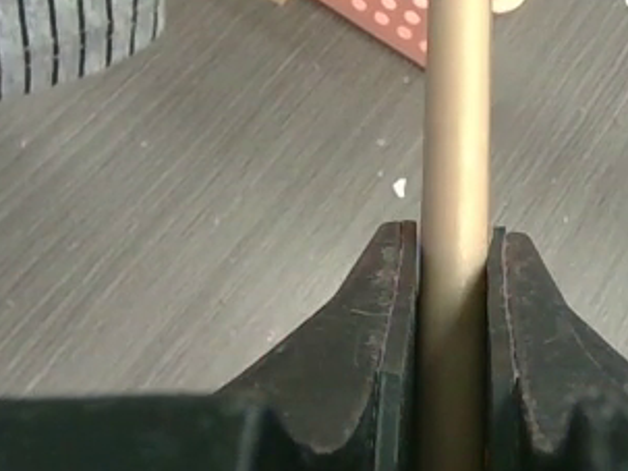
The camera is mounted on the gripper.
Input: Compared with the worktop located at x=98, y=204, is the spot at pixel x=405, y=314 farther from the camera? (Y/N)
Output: N
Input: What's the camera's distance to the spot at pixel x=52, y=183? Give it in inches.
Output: 17.4 inches
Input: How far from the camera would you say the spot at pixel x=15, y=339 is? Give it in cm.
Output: 41.4 centimeters
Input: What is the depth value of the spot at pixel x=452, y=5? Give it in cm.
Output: 13.8 centimeters
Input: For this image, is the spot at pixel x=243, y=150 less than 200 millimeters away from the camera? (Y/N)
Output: N
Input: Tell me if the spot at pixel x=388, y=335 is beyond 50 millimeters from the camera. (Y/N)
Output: Y
